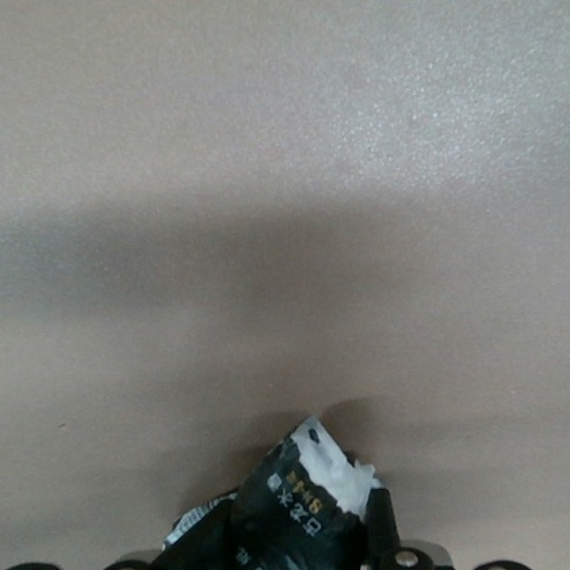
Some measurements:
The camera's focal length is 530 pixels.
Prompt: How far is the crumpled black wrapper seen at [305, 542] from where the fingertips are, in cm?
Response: approximately 3.6 cm

